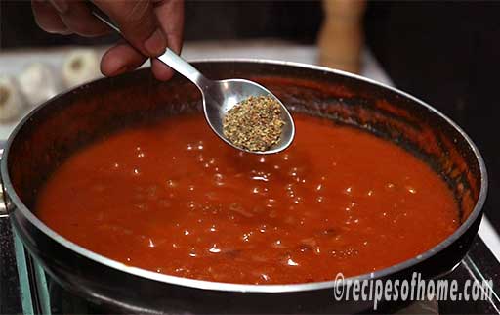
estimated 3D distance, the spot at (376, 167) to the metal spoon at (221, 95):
9.2 centimetres.
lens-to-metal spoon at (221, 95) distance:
56.9 centimetres.
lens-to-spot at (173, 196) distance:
54.1 centimetres.
